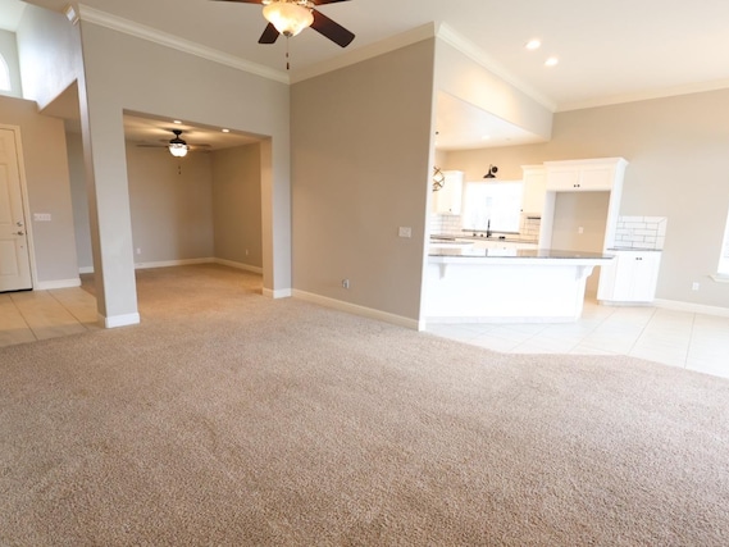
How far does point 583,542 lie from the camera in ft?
5.04

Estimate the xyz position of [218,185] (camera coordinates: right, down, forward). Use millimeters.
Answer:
(-3439, -2081, 8720)

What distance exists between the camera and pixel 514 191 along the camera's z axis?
7.41 meters

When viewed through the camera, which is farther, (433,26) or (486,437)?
(433,26)

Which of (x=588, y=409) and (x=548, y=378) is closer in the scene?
(x=588, y=409)

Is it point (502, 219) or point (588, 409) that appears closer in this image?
point (588, 409)

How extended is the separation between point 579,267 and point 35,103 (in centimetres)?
798

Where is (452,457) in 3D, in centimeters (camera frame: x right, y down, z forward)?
(48, 101, 205)

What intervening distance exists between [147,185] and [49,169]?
2.25 meters

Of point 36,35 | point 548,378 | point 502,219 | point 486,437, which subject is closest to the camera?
point 486,437

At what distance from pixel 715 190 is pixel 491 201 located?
335 cm

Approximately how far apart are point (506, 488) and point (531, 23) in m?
4.05

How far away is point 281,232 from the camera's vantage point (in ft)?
18.0

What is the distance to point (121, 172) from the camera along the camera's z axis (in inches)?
153

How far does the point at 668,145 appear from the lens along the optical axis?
218 inches

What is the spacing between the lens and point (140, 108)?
397 cm

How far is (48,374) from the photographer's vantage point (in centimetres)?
289

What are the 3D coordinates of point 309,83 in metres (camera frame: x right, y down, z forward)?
(-0.75, -2.58, 5.06)

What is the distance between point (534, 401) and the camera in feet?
8.88

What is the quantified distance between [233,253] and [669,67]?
8.12m

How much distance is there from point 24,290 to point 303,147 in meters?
4.86

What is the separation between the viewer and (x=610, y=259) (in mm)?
4694

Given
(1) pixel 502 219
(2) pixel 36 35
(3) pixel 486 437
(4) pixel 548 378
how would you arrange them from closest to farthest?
1. (3) pixel 486 437
2. (4) pixel 548 378
3. (2) pixel 36 35
4. (1) pixel 502 219
